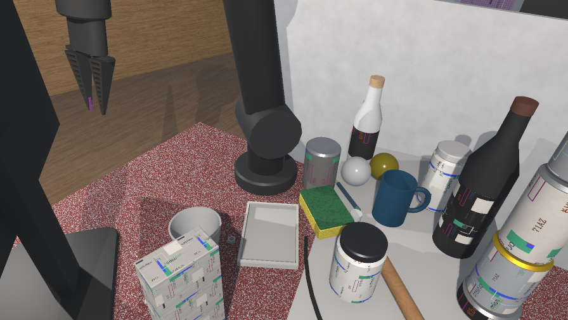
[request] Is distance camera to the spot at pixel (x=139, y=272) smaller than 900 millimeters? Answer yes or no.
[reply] yes
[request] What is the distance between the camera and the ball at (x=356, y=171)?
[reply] 734 millimeters
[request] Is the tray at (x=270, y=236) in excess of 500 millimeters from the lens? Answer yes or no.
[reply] yes
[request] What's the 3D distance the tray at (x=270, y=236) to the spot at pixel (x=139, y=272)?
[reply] 304 millimeters
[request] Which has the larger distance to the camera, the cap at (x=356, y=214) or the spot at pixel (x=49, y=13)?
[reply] the spot at pixel (x=49, y=13)
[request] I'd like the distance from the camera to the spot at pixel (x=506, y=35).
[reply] 761 millimeters
